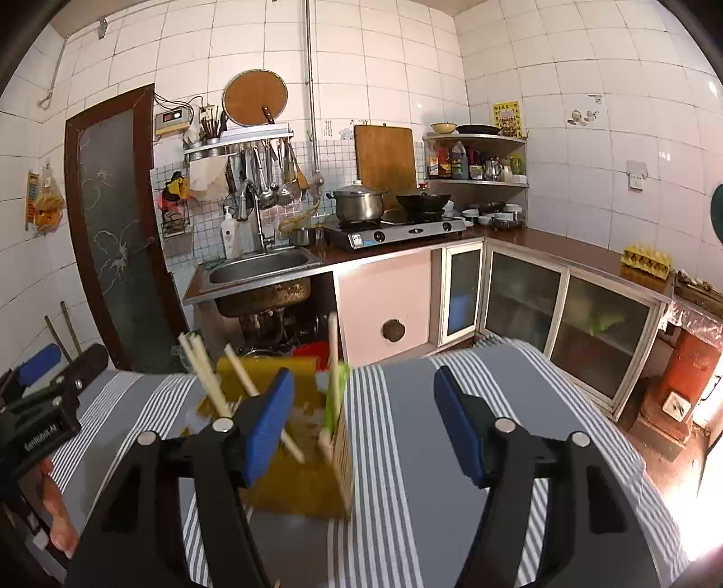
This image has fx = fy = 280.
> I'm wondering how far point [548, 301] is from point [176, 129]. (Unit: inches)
My estimate is 83.7 in.
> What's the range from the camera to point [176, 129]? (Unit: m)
The depth is 1.018 m.
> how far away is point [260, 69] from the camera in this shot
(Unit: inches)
It's roughly 43.4 in from the lens.
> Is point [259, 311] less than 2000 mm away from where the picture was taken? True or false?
true
